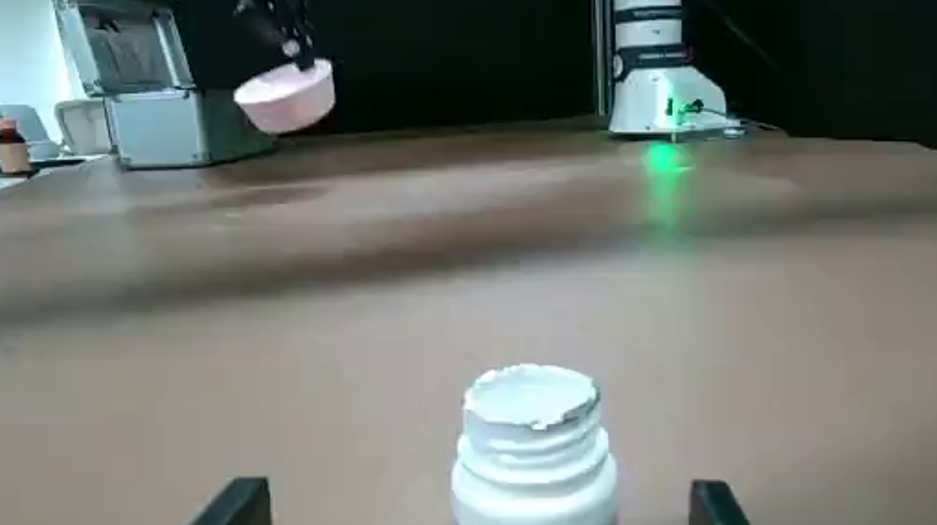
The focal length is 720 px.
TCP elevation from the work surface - 1.1 in.
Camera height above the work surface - 4.6 in.
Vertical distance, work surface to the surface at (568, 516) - 1.5 in.
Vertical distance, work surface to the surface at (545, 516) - 1.5 in.
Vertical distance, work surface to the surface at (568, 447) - 1.9 in.
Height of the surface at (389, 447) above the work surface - 0.0 in.
